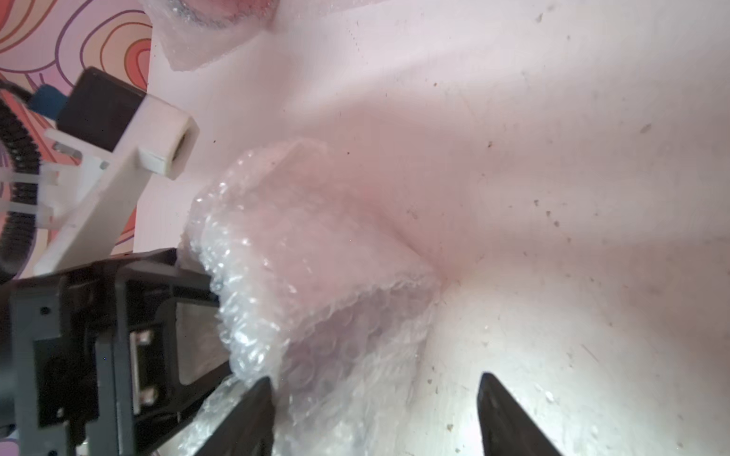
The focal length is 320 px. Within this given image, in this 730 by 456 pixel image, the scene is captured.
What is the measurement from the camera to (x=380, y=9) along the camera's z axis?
0.636ft

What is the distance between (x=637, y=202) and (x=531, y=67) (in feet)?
0.22

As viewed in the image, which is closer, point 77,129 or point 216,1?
point 77,129

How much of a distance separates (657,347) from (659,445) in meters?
0.03

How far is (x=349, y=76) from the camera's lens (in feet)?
0.69

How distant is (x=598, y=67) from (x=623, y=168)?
0.04m

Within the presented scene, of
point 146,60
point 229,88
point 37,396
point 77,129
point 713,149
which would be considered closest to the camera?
point 713,149

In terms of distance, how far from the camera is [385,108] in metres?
0.19

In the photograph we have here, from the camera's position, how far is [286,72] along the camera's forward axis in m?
0.26

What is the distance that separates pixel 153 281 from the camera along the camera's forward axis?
134 mm

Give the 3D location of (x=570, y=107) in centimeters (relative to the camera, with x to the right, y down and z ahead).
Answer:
(8.5, -4.6, 12.4)

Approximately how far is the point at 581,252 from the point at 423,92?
0.353ft

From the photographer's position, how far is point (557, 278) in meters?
0.13

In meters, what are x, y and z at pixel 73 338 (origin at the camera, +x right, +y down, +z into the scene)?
(-0.112, 0.040, 0.131)

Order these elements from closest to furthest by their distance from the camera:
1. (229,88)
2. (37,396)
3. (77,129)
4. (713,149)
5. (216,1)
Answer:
(713,149) → (37,396) → (77,129) → (216,1) → (229,88)

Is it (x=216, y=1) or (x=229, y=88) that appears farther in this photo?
(x=229, y=88)

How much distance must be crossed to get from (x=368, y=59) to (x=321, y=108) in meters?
0.05

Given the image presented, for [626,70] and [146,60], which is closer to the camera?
[626,70]

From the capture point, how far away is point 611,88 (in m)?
0.12

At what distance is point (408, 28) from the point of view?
0.18 meters

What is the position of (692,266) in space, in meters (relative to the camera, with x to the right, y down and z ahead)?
(0.109, 0.012, 0.101)

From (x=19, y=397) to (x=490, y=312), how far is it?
18.1 centimetres

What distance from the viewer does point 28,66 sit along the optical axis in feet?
1.65
